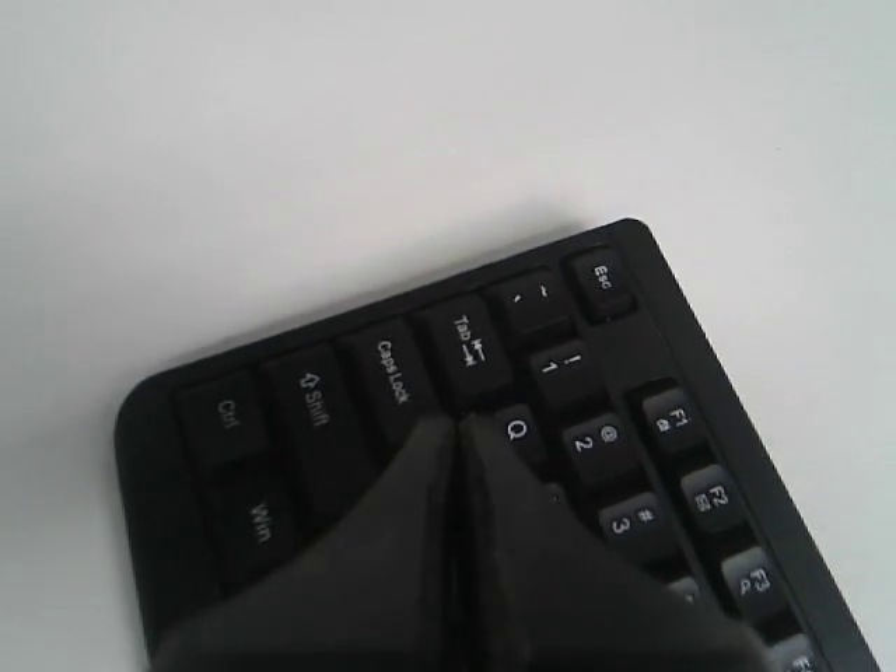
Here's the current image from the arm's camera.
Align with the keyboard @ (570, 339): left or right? Looks like right.
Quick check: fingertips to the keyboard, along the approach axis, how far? About 54 mm.
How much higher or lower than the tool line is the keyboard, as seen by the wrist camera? Estimate: 7 mm up.
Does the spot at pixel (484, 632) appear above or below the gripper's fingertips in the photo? In the photo, the spot at pixel (484, 632) is below the gripper's fingertips.
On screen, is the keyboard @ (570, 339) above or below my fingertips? In the image, the keyboard @ (570, 339) is above the fingertips.
